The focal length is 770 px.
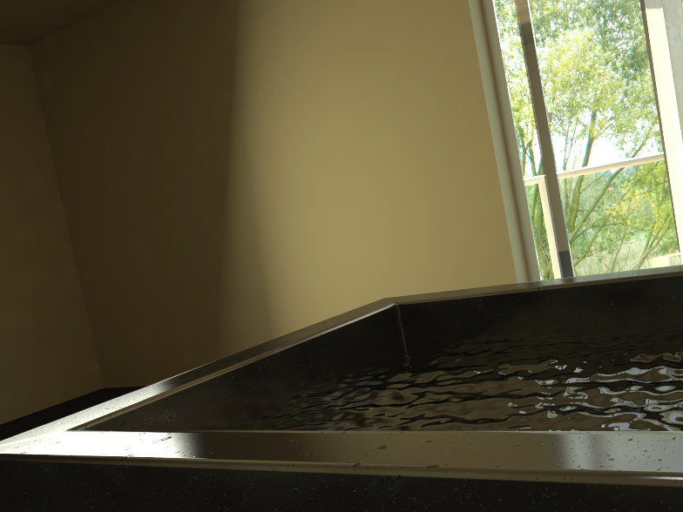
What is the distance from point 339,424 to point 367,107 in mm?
3277

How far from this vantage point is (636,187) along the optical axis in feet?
12.3

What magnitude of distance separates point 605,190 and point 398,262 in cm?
121

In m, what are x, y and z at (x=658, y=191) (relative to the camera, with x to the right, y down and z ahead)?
(1.53, -0.32, 3.68)

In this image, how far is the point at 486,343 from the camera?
1672mm

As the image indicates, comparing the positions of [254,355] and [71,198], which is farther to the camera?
[71,198]

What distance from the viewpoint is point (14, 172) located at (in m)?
5.75

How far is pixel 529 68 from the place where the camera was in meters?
3.95

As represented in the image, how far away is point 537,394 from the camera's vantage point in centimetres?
120

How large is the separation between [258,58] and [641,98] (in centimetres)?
227

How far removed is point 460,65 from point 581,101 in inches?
25.3

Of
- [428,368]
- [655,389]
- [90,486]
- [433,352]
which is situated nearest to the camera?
[90,486]

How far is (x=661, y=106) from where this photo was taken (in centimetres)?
342

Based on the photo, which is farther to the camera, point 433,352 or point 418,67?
point 418,67

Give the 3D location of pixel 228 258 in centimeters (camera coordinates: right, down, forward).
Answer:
(-74, 2, 513)

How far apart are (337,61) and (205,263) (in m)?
1.69

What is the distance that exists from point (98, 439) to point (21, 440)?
0.16 m

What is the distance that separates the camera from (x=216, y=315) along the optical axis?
17.3 ft

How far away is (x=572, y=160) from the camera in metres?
3.89

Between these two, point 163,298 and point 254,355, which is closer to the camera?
point 254,355

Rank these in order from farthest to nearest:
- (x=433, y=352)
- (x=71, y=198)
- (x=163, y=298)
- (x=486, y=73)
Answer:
(x=71, y=198)
(x=163, y=298)
(x=486, y=73)
(x=433, y=352)

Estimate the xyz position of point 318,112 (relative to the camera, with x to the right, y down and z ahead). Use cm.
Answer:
(-13, -84, 455)

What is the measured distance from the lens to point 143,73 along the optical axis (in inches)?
209
